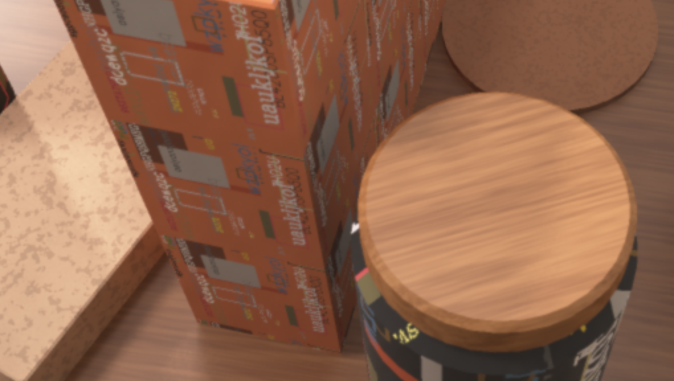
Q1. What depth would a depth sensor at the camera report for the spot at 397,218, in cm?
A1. 26.1

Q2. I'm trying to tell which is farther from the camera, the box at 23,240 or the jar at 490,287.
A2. box

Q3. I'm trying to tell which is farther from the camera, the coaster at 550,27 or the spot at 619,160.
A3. coaster at 550,27

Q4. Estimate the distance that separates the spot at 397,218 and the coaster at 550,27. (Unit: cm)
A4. 22.0

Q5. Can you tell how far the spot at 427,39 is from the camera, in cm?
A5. 43.9

